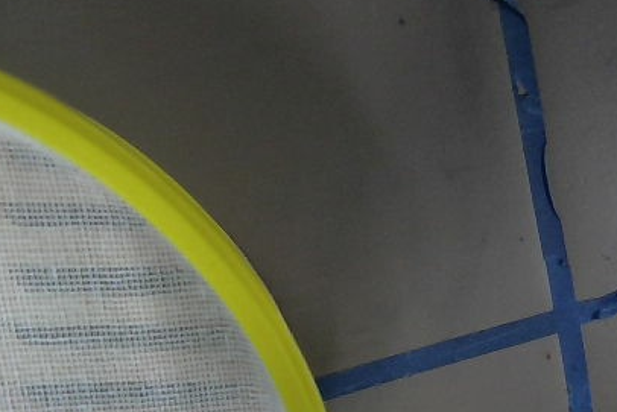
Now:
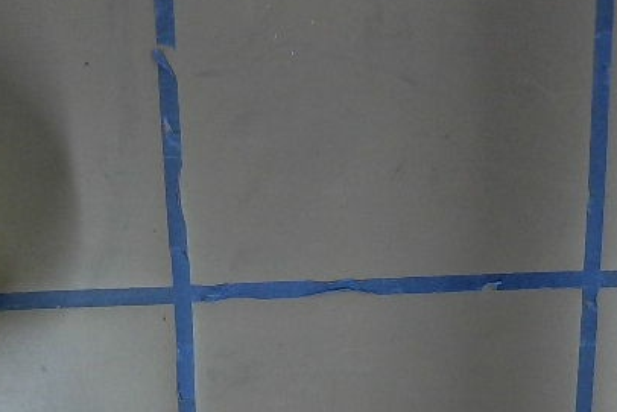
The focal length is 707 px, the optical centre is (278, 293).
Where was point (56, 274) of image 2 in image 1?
[399, 330]
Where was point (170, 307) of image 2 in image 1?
[554, 339]
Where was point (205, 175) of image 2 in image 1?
[579, 146]
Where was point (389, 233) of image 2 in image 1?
out of view
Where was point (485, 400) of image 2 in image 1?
out of view
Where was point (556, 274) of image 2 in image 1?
out of view
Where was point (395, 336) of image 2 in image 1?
out of view
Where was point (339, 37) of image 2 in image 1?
out of view
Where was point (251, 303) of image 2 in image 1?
out of view
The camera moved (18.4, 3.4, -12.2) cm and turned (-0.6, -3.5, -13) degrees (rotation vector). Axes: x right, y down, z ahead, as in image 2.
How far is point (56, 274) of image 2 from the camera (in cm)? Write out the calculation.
Same point in image 1: (399, 330)
Lens distortion: small
With the camera's turn undone = (399, 330) rotated by (0.6, 3.5, 13) degrees = (433, 355)
Shift in x = 433 - 56 = 377 px
Pixels from centre = 433 - 278 = 155 px
Depth = (focal length · move right - pixels from centre · move ahead) / shift = (707 · 18.4 - 155 · (-12.2)) / 377 = (13008.8 - (-1891)) / 377 = 14899.8 / 377 = 39.5 cm
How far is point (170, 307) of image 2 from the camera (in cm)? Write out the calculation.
Same point in image 1: (554, 339)
Lens distortion: small
With the camera's turn undone = (554, 339) rotated by (0.6, 3.5, 13) degrees = (587, 400)
Shift in x = 587 - 170 = 417 px
Pixels from centre = 587 - 278 = 309 px
Depth = (focal length · move right - pixels from centre · move ahead) / shift = (707 · 18.4 - 309 · (-12.2)) / 417 = (13008.8 - (-3769.8)) / 417 = 16778.6 / 417 = 40.2 cm
